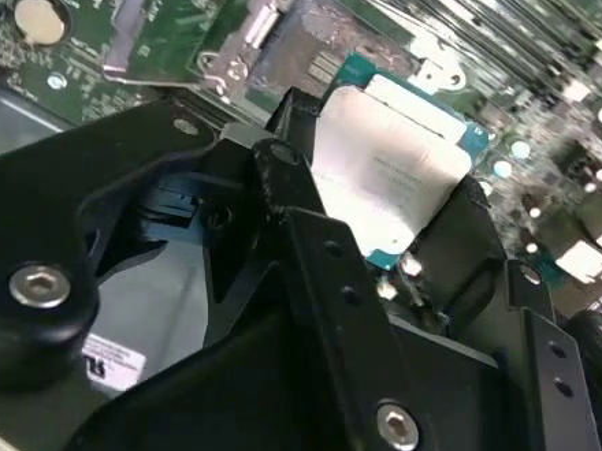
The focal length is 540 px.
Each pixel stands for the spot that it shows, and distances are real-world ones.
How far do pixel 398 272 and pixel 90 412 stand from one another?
0.229 metres

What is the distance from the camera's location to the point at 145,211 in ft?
0.343

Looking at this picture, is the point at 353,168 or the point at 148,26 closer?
the point at 353,168

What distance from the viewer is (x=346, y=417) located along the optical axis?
2.51 inches

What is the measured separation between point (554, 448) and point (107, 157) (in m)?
0.080

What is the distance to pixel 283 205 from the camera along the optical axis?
0.098 meters

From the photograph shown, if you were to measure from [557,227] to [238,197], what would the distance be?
0.706ft

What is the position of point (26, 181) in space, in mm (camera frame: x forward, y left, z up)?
(79, 39, 6)

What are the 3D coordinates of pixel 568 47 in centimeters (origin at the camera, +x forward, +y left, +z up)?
(22.0, -11.5, 7.7)

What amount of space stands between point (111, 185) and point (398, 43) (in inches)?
6.83

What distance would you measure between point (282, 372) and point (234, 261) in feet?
0.115

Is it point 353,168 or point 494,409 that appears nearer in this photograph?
point 494,409

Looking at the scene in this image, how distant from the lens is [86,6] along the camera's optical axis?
0.756 ft

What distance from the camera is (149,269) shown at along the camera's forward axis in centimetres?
22.9

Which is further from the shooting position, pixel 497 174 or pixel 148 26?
pixel 497 174

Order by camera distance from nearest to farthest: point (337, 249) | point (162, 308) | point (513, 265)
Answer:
point (337, 249) → point (513, 265) → point (162, 308)

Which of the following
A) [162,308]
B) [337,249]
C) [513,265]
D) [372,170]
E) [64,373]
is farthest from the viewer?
[162,308]

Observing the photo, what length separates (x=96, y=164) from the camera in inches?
3.48

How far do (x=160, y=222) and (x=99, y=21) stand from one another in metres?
0.166

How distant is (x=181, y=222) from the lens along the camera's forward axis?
10.7 cm

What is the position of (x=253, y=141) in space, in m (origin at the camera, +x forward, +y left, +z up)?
(0.124, 0.011, 0.019)

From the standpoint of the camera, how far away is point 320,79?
0.238 m

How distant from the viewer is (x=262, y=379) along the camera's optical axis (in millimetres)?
73
